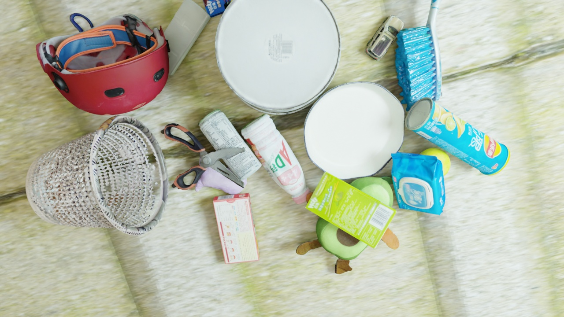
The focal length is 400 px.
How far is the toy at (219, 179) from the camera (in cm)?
85.5
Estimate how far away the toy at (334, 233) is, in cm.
84.6
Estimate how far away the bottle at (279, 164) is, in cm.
83.3
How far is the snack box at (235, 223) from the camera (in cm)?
87.3
